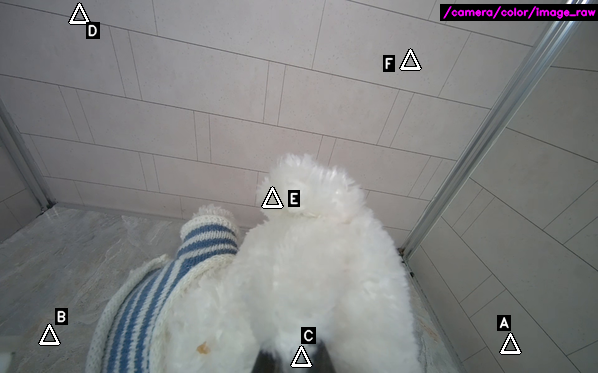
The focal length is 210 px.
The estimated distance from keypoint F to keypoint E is 0.539 m.
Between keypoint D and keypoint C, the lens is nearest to keypoint C.
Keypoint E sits 0.105 m from the camera.
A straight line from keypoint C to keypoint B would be 0.593 m long.
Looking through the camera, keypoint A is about 0.434 m away.
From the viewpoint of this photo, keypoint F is 0.463 m away.
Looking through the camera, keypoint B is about 0.393 m away.
